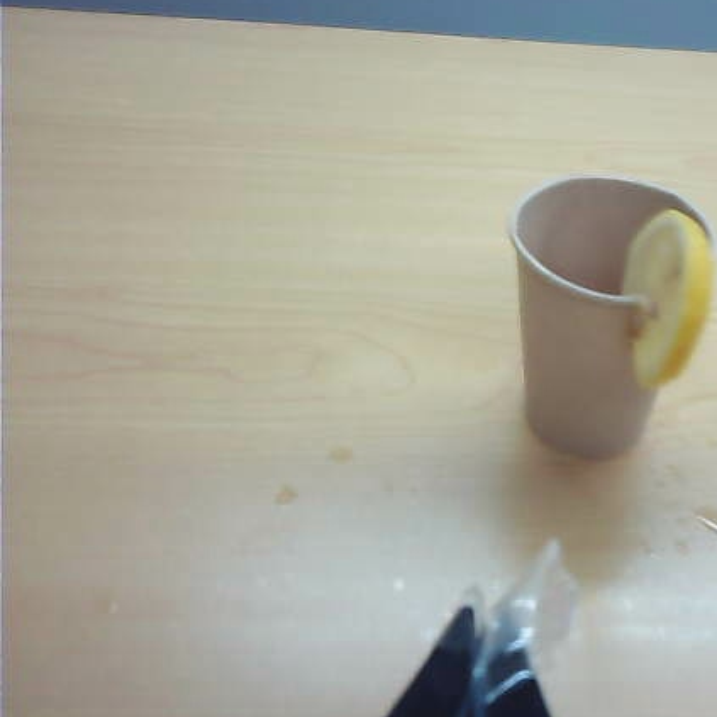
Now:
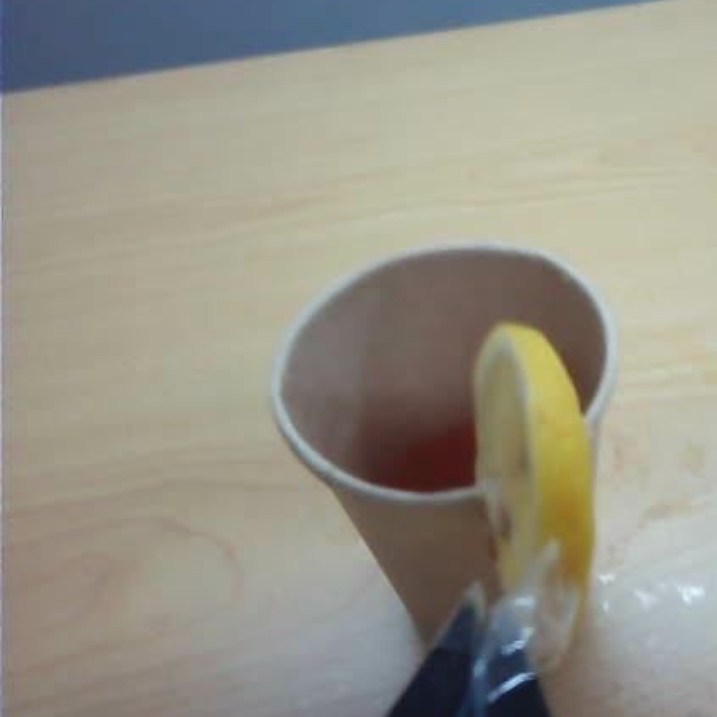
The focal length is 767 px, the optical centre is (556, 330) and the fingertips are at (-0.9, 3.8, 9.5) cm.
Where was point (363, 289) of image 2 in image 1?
[558, 190]
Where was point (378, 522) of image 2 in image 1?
[559, 313]
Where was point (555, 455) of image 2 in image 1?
[693, 264]
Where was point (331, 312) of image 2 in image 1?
[540, 198]
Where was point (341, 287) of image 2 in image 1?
[548, 185]
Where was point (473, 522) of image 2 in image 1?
[618, 323]
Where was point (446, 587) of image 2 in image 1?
[577, 373]
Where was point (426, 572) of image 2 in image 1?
[572, 354]
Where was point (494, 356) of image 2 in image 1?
[655, 229]
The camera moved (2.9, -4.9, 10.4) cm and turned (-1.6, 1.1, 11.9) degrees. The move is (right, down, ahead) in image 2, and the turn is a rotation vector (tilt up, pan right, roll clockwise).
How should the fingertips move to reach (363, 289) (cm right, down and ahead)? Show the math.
In image 1: (558, 190)
Lens distortion: small
Without the rotation = (558, 190) rotated by (1.6, -1.1, -11.9) degrees = (512, 172)
Parallax in x = 512 - 363 = 149 px
Pixels from centre = 512 - 556 = -44 px
Depth = (focal length * move right - pixels from centre * move ahead) / parallax = (767 * 2.9 - (-44) * 10.4) / 149 = (2224.3 - (-457.6)) / 149 = 2681.9 / 149 = 18.0 cm
Right of the camera = (x - centre x) * depth / focal length = (363 - 556) * 18.0 / 767 = -4.5 cm
Down from the camera = (y - centre y) * depth / focal length = (289 - 330) * 18.0 / 767 = -1.0 cm
Offset = (right, down, depth) - fingertips = (-4.5, -1.0, 18.0) - (-0.9, 3.8, 9.5) = (-3.6, -4.8, 8.5) cm
Would the fingertips close on that exact spot? no
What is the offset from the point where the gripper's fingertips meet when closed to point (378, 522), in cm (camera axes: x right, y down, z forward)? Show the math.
In image 1: (559, 313)
Lens distortion: small
Without the rotation = (559, 313) rotated by (1.6, -1.1, -11.9) degrees = (539, 293)
Parallax in y = 293 - 522 = -229 px
Pixels from centre = 293 - 330 = -37 px
Depth = (focal length * move down - pixels from centre * move ahead) / parallax = (767 * (-4.9) - (-37) * 10.4) / (-229) = (-3758.3 - (-384.8)) / (-229) = -3373.5 / (-229) = 14.7 cm
Right of the camera = (x - centre x) * depth / focal length = (378 - 556) * 14.7 / 767 = -3.4 cm
Down from the camera = (y - centre y) * depth / focal length = (522 - 330) * 14.7 / 767 = 3.7 cm
Offset = (right, down, depth) - fingertips = (-3.4, 3.7, 14.7) - (-0.9, 3.8, 9.5) = (-2.5, -0.1, 5.2) cm
Would the fingertips close on that exact spot? no
